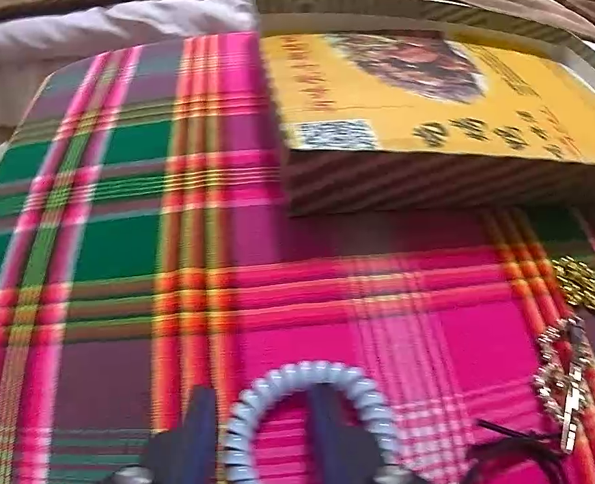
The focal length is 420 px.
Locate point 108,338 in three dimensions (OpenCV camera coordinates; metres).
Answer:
(-0.067, 0.034, 0.136)

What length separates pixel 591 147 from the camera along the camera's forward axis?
0.238m

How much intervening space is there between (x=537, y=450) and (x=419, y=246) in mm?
94

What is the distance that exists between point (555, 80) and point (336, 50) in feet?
0.667

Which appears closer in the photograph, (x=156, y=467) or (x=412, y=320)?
(x=156, y=467)

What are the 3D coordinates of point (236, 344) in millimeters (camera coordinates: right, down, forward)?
(-21, 35, 138)

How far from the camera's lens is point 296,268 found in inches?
6.33

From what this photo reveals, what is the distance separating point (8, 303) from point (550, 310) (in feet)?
0.747

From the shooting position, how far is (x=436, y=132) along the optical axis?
222mm

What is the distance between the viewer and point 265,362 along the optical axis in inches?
5.29

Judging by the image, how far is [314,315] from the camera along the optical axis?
0.147 meters

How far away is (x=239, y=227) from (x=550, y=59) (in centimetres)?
38.2

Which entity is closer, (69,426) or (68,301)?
(69,426)

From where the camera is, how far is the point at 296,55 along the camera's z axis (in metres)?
0.286

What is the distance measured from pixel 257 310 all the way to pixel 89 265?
0.241 ft

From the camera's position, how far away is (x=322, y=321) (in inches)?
5.73

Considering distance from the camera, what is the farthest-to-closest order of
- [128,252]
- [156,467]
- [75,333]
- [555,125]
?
[555,125] → [128,252] → [75,333] → [156,467]

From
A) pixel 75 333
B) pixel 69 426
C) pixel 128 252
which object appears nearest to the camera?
pixel 69 426

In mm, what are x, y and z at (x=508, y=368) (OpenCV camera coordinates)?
(78, 44, 135)

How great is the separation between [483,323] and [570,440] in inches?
2.25

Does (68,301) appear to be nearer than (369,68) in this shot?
Yes

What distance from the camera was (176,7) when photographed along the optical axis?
51.8cm

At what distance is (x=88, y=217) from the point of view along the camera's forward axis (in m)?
0.177
